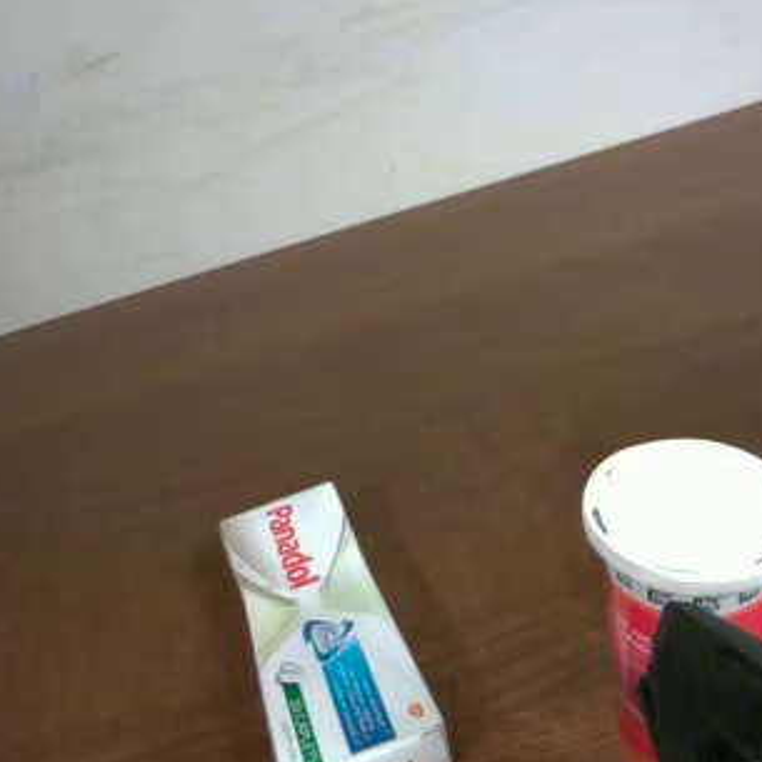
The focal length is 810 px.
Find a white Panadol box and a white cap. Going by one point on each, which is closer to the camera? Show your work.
White Panadol box: pixel (351, 710), depth ≈ 24.7 cm
White cap: pixel (690, 503), depth ≈ 14.3 cm
Comparison: 14.3 < 24.7
Answer: white cap
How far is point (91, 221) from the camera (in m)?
0.603
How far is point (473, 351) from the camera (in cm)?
43.9
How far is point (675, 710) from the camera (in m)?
0.089
